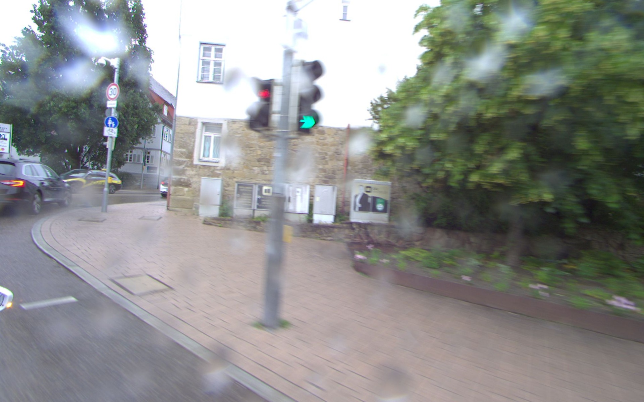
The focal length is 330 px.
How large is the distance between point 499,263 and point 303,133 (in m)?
5.71

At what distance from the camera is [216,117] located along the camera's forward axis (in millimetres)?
13254

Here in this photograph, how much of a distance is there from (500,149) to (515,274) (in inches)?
87.4

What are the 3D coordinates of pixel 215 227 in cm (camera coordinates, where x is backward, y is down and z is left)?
(-1087, 54, 354)

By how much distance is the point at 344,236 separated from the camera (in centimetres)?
1114

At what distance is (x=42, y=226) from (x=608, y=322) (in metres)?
10.8

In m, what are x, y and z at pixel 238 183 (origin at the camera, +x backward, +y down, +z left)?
(-12.55, -0.97, 3.20)

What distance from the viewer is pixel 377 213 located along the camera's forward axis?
1246cm

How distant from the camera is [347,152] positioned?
13.4 meters

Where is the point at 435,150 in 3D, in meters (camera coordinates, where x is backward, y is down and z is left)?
(-6.45, -1.12, -2.19)

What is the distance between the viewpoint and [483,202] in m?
11.0

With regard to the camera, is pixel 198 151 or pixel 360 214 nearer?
pixel 360 214

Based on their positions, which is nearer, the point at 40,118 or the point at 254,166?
the point at 254,166

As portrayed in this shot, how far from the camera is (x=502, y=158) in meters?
5.50

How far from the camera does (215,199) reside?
1257cm

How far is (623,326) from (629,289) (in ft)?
3.61

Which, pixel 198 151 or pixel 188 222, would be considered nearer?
pixel 188 222

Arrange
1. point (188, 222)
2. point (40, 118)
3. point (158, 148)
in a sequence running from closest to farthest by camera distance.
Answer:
point (188, 222), point (40, 118), point (158, 148)

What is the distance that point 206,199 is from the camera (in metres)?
12.6

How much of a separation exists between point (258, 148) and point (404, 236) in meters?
6.59

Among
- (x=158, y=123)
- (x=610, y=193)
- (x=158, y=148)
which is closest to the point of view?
(x=610, y=193)

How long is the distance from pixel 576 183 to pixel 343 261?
15.6 ft

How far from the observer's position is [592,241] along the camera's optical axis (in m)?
11.3
